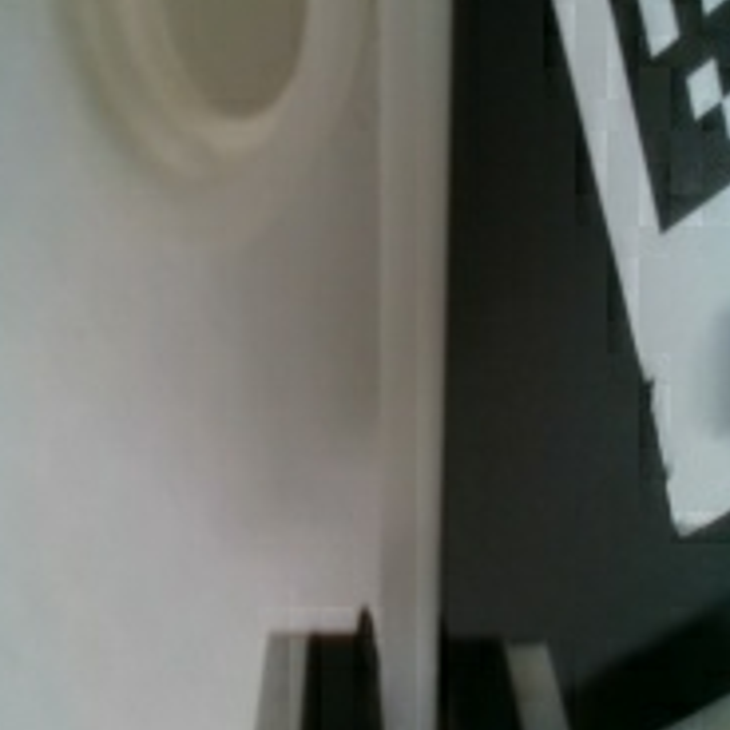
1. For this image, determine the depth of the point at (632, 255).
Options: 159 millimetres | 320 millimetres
159 millimetres
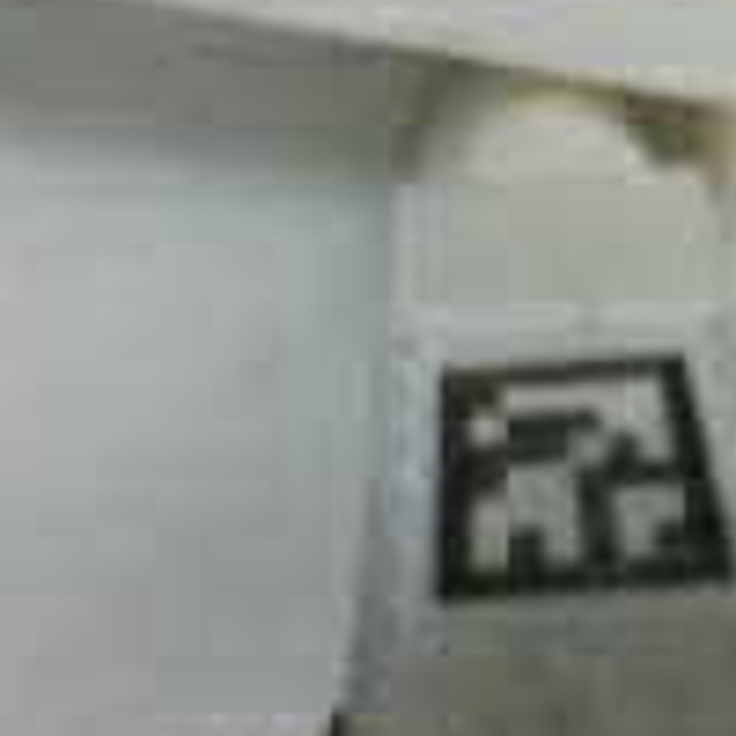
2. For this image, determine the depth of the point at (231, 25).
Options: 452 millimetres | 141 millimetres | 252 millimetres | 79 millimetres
141 millimetres
